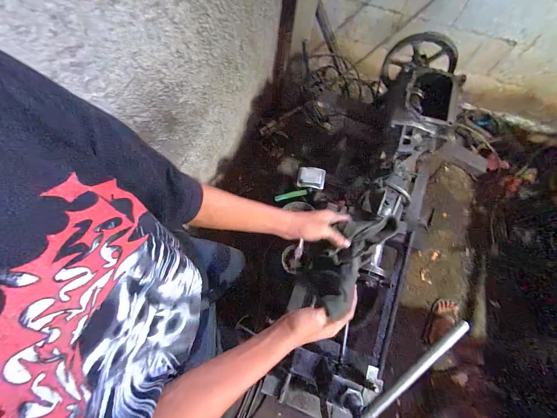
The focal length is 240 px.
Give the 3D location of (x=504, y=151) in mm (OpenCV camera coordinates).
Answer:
(1396, -355, 1456)

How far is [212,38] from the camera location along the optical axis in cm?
86.6

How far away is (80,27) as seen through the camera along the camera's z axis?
18.95 inches

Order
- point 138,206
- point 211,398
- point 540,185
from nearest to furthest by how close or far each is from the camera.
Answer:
1. point 138,206
2. point 211,398
3. point 540,185

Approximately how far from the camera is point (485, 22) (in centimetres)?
115.3

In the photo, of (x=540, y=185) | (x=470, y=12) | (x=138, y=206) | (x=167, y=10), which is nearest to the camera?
(x=138, y=206)

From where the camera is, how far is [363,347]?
655 mm

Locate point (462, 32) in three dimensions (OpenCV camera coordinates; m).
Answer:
(0.940, -0.902, 1.206)

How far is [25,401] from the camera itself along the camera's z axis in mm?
163

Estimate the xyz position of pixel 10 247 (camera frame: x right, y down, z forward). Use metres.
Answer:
(-0.186, 0.027, 0.163)

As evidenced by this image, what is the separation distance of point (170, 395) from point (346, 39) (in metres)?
1.833

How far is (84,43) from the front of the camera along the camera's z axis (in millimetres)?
502

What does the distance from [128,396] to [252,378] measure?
0.153 meters

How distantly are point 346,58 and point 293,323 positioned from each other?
170.0 centimetres

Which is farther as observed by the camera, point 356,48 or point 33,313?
point 356,48

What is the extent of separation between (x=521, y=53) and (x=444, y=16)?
52.7 centimetres

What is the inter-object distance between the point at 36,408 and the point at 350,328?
690 mm

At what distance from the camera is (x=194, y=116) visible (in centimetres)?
95.2

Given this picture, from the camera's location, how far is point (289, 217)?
426 millimetres

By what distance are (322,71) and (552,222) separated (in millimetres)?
1624

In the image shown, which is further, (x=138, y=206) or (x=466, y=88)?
(x=466, y=88)

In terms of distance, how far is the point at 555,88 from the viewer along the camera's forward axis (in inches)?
49.59

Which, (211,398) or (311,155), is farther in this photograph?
(311,155)
